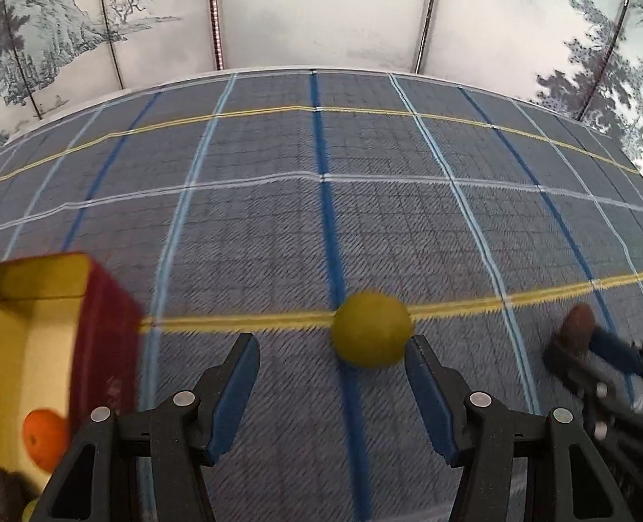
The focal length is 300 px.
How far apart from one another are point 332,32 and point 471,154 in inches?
21.03

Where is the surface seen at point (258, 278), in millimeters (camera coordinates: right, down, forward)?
(-35, 10, 164)

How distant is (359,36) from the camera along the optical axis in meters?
0.554

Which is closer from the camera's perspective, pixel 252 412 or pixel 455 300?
pixel 252 412

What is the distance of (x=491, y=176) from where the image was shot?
9.02 inches

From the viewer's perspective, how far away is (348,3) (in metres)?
0.482

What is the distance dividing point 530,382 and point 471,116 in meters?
0.297

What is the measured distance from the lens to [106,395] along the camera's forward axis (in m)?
0.098

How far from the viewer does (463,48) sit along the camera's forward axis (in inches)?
21.00

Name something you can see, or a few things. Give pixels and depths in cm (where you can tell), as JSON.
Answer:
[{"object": "grey checked tablecloth", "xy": [256, 224], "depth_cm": 18.6}, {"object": "dark reddish-brown fruit", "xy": [579, 319], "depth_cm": 12.2}, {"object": "round orange fruit", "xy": [46, 439]}]

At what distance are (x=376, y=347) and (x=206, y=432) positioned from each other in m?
0.078

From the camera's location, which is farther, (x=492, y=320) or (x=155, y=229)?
(x=155, y=229)

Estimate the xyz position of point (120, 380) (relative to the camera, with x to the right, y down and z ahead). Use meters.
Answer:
(-0.097, 0.057, 0.112)

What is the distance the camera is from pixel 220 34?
20.89 inches

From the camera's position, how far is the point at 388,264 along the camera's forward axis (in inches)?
6.80

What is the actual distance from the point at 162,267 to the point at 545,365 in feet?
0.794

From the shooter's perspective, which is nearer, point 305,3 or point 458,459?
point 458,459

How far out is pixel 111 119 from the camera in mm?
282
